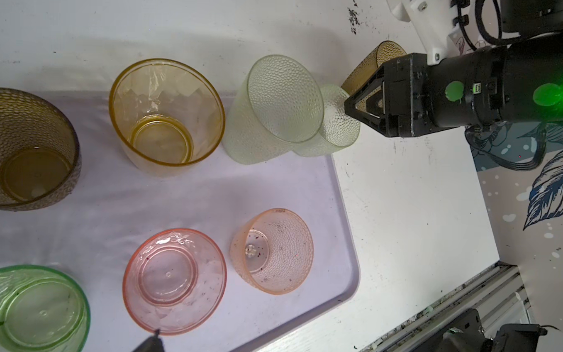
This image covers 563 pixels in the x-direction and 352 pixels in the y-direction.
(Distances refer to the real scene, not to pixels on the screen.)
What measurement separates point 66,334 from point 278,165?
0.255 metres

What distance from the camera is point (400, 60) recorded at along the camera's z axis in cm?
24.1

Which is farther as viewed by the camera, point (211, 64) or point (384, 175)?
point (384, 175)

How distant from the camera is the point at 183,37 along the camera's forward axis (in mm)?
349

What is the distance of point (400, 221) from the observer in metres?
0.455

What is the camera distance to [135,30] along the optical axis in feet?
1.069

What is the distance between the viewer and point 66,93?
0.283m

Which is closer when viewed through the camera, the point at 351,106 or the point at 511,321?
the point at 351,106

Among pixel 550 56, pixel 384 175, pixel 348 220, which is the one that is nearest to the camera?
pixel 550 56

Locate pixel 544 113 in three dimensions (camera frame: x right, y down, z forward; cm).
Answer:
(18.2, -4.0, 18.3)

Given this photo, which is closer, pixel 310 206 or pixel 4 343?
pixel 4 343

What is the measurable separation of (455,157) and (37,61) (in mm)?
662

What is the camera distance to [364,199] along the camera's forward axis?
0.429 meters

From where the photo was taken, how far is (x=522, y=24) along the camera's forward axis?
17.1 cm

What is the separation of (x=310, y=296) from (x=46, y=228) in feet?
0.903

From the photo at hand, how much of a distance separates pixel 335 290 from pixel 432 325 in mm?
211

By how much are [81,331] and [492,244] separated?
703 millimetres

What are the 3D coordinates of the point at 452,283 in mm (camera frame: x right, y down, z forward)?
(315, 184, 484)

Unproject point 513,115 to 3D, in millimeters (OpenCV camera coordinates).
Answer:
(173, -42, 198)

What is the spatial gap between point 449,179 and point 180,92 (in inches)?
20.45

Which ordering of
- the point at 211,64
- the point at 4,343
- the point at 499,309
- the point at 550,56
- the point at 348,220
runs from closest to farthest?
the point at 550,56 → the point at 4,343 → the point at 211,64 → the point at 348,220 → the point at 499,309

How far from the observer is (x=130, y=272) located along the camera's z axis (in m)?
0.210

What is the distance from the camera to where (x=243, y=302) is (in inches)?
12.22
